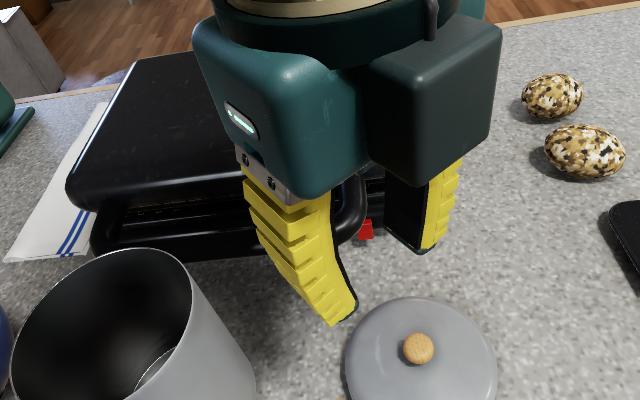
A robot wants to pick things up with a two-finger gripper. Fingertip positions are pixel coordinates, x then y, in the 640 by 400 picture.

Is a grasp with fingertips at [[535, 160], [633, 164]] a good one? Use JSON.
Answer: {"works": true}

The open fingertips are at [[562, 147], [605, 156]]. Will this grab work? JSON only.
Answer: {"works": false, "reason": "too_narrow"}

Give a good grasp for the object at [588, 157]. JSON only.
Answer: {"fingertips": [[532, 155], [635, 160]]}

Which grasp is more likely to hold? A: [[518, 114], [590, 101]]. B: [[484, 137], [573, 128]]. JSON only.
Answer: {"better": "A", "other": "misses"}

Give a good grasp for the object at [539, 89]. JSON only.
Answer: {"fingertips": [[510, 108], [592, 98]]}

